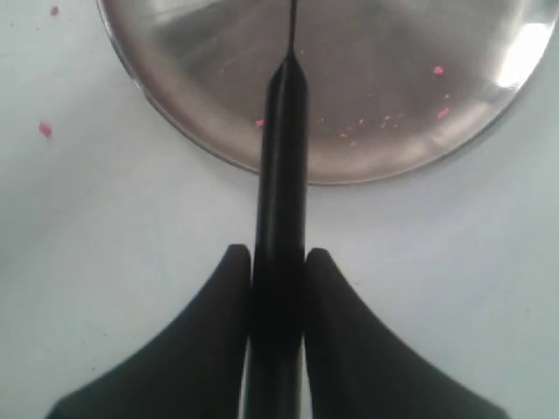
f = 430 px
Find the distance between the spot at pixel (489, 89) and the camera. Looks like 26.8 centimeters.
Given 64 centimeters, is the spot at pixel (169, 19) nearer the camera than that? Yes
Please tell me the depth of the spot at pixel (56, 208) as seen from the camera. The spot at pixel (56, 208) sits about 28.0 centimeters away.
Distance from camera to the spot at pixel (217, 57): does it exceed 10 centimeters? Yes
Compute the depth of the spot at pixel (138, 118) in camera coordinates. Somewhere near 27.8 centimeters.
